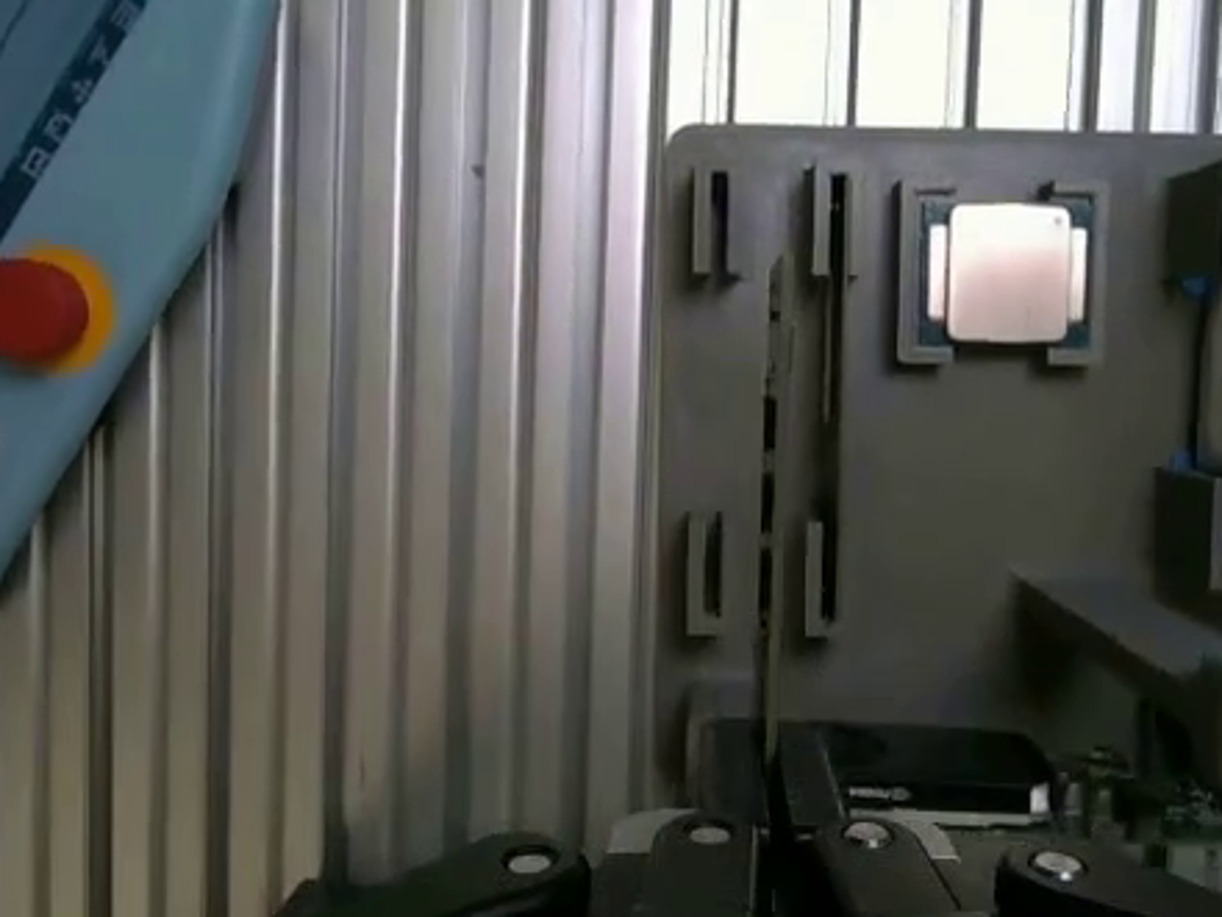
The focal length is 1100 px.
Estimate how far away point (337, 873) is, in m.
0.364
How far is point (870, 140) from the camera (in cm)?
34.9
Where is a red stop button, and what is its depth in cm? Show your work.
Location: (26, 309)
Endpoints: (27, 259), (27, 365)
Size in pixels = 365 - 259 = 106 px
Physical size ≈ 2.9 cm
Distance = focal length * physical size / size in pixels = 1100 * 2.9 / 106 = 30.1 cm
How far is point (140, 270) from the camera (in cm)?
32.0
